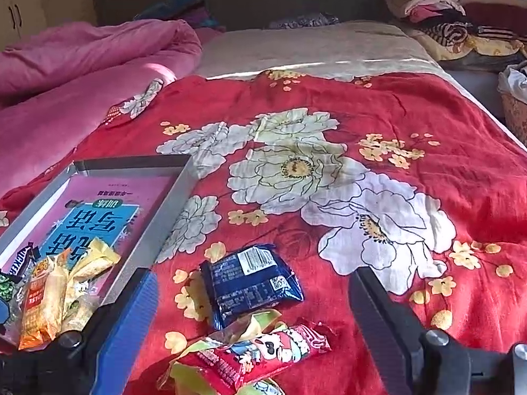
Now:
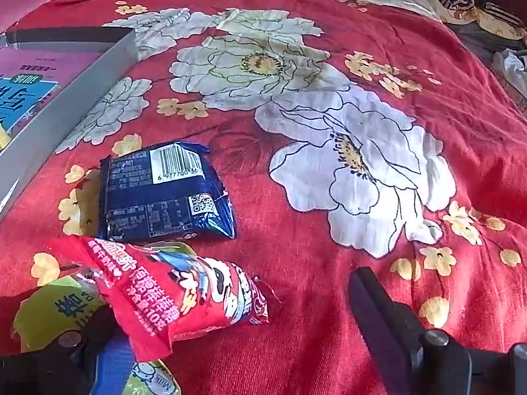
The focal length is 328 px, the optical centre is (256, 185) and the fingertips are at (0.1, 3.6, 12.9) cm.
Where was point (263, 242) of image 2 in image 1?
[322, 299]
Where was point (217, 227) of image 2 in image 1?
[291, 296]
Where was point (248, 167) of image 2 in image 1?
[303, 252]
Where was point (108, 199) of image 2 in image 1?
[216, 290]
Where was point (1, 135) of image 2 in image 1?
[110, 253]
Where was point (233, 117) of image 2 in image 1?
[286, 219]
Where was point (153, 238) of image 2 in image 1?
[252, 309]
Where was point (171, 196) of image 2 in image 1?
[258, 281]
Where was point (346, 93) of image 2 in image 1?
[362, 181]
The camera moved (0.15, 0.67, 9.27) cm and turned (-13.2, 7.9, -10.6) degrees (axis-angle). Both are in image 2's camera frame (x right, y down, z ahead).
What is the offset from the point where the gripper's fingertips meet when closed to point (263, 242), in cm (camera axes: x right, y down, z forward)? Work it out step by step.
In image 1: (322, 299)
Lens distortion: too large to triangulate
Depth ~ 16.6 cm
Right of the camera = (x - centre x) * depth / focal length = (263 - 256) * 16.6 / 328 = 0.4 cm
Down from the camera = (y - centre y) * depth / focal length = (242 - 185) * 16.6 / 328 = 2.9 cm
Offset = (right, down, depth) - fingertips = (0.4, 2.9, 16.6) - (0.1, 3.6, 12.9) = (0.3, -0.7, 3.7) cm
Between the fingers? no
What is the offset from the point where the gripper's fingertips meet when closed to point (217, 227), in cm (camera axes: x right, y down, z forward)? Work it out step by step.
In image 1: (291, 296)
Lens distortion: too large to triangulate
Depth ~ 15.7 cm
Right of the camera = (x - centre x) * depth / focal length = (217 - 256) * 15.7 / 328 = -1.9 cm
Down from the camera = (y - centre y) * depth / focal length = (227 - 185) * 15.7 / 328 = 2.0 cm
Offset = (right, down, depth) - fingertips = (-1.9, 2.0, 15.7) - (0.1, 3.6, 12.9) = (-2.0, -1.6, 2.8) cm
Between the fingers? no
